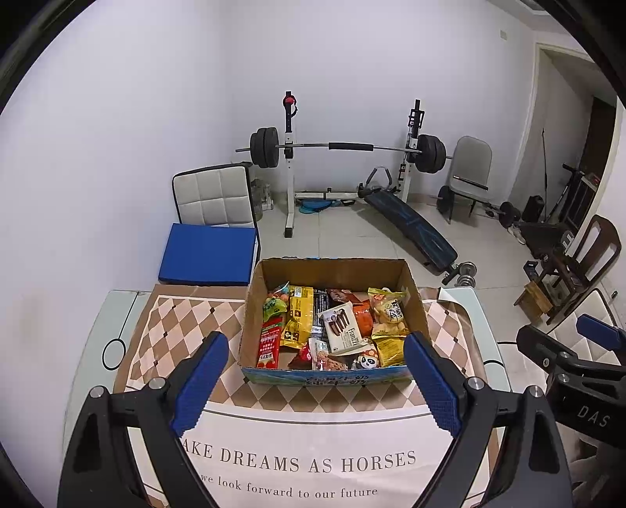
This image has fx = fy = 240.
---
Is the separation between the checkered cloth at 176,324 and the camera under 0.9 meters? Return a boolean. True
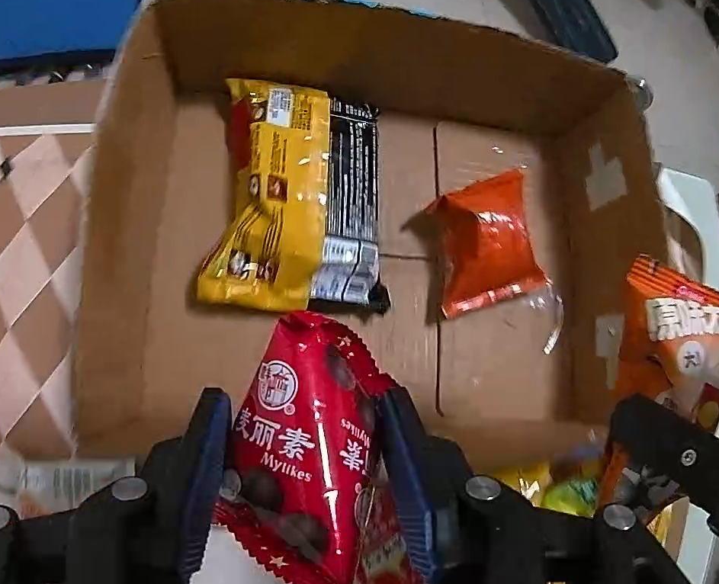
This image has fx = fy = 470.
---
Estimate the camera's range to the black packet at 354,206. Roughly 0.29 meters.
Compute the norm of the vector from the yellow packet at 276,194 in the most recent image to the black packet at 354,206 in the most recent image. Roughly 0.05 meters.
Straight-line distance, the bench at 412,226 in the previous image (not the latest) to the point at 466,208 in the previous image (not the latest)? Roughly 1.13 meters.
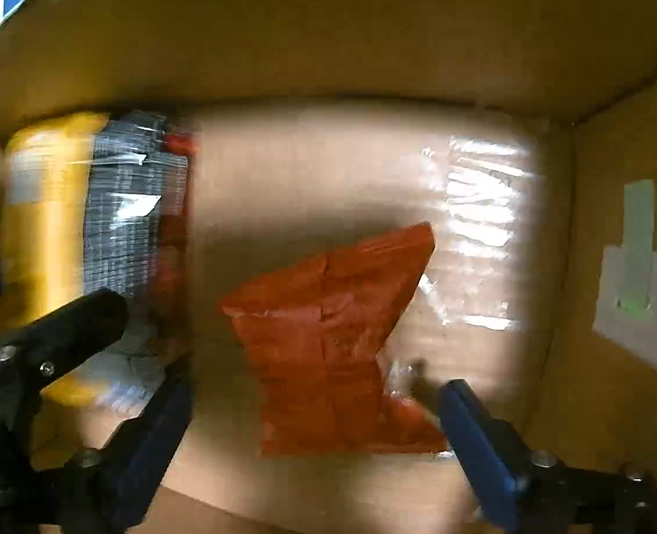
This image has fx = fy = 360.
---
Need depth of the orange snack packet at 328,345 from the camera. Roughly 0.11 meters.
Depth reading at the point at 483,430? Roughly 0.08 meters.
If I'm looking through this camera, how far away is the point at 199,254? Roughly 0.17 meters.
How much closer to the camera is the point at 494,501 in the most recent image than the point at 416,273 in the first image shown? 1.55 meters.
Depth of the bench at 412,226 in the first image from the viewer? Roughly 1.71 meters.
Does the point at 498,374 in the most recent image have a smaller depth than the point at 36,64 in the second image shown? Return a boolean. True
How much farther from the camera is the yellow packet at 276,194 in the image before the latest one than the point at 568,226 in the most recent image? 0.14 meters.
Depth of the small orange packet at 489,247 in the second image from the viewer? Roughly 0.30 meters.
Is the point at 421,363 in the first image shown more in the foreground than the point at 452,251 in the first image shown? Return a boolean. True
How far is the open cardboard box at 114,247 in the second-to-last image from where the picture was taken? Roughly 0.23 meters.
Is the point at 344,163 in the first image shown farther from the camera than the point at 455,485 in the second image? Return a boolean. True
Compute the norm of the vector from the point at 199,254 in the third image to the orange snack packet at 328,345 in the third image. Roughly 0.10 meters.
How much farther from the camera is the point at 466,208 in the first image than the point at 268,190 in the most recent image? 2.07 meters.
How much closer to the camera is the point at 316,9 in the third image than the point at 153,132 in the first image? 0.65 meters.
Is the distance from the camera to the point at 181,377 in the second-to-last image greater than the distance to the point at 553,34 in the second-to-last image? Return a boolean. False
